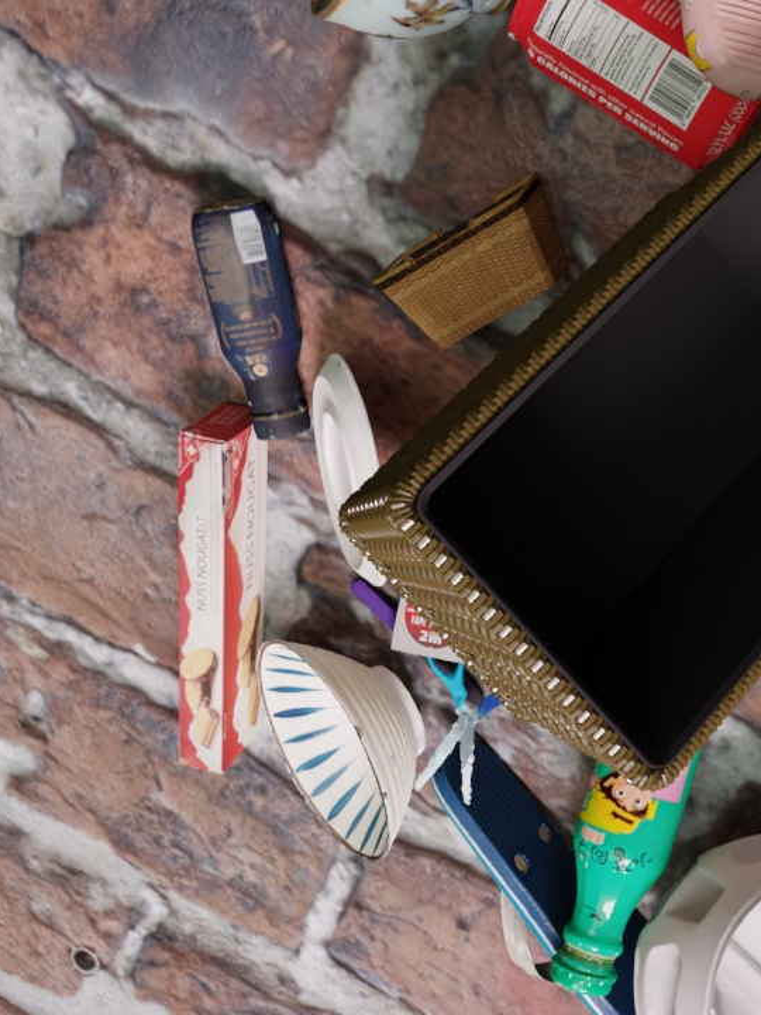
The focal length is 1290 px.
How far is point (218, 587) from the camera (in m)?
0.93
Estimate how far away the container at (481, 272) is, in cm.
81.6
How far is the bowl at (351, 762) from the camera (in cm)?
95.0
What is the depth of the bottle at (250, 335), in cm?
87.2
